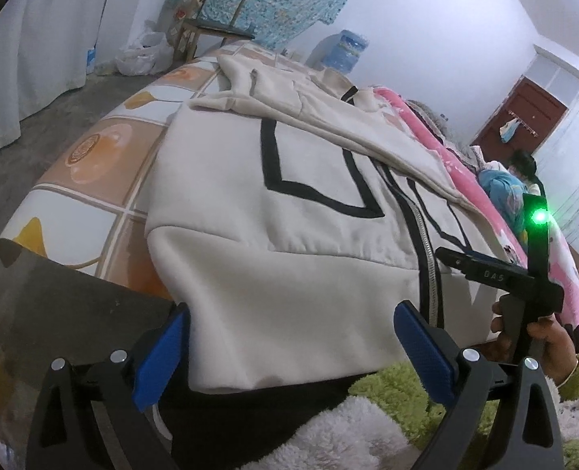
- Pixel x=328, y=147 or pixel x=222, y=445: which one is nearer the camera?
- Pixel x=222, y=445
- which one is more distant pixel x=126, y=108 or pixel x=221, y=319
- Pixel x=126, y=108
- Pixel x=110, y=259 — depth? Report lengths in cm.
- 11.5 centimeters
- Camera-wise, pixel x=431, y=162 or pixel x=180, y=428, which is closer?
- Pixel x=180, y=428
